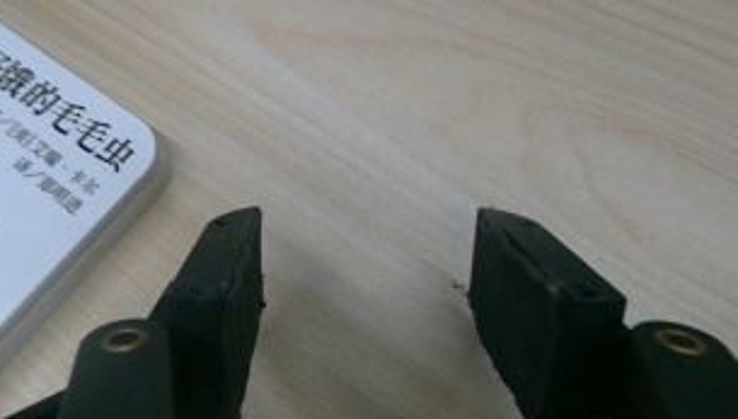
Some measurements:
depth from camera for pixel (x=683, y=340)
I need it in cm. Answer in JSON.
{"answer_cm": 6.8}
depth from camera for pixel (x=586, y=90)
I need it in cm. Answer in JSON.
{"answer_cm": 13.9}
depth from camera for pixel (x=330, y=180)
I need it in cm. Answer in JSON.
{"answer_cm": 12.6}
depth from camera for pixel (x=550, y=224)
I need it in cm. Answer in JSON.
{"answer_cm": 12.4}
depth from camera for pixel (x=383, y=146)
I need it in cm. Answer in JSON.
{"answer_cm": 13.1}
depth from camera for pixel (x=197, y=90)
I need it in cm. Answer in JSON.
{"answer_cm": 13.6}
